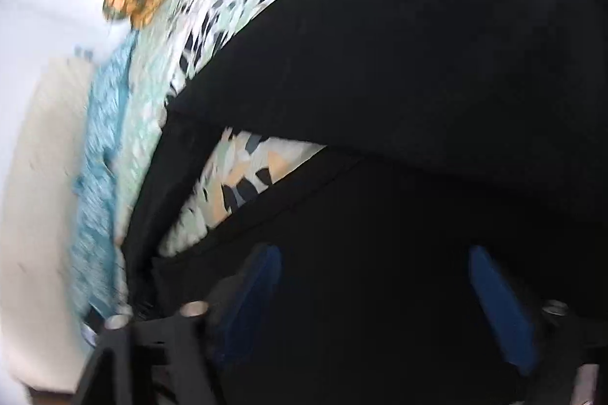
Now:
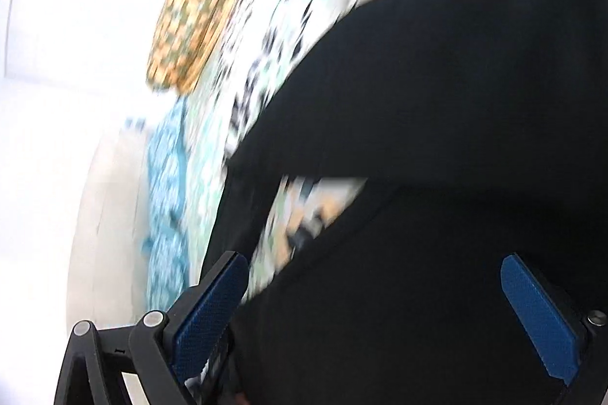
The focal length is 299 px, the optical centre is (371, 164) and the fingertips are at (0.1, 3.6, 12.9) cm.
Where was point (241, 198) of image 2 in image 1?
[180, 143]
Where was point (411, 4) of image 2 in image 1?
out of view
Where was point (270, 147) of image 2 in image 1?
[221, 92]
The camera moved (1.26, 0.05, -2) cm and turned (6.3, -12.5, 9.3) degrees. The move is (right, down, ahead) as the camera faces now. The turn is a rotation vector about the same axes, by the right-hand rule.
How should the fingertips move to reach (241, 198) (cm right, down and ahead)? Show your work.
Same point in image 1: (180, 143)
Lens distortion: too large to triangulate
Depth by eye: about 32.6 cm
Right of the camera: about -15.3 cm
Down from the camera: about 3.9 cm
From the fingertips = (right, down, depth) - fingertips = (-15.3, 3.9, 32.6) - (0.1, 3.6, 12.9) = (-15.4, 0.3, 19.7) cm
Between the fingers? no
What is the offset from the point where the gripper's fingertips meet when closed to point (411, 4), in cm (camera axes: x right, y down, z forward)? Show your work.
Same point in image 1: out of view, so can't triangulate
Depth by eye: about 17.2 cm
Right of the camera: about 2.6 cm
Down from the camera: about -10.4 cm
From the fingertips = (right, down, depth) - fingertips = (2.6, -10.4, 17.2) - (0.1, 3.6, 12.9) = (2.5, -14.0, 4.3) cm
Between the fingers? no
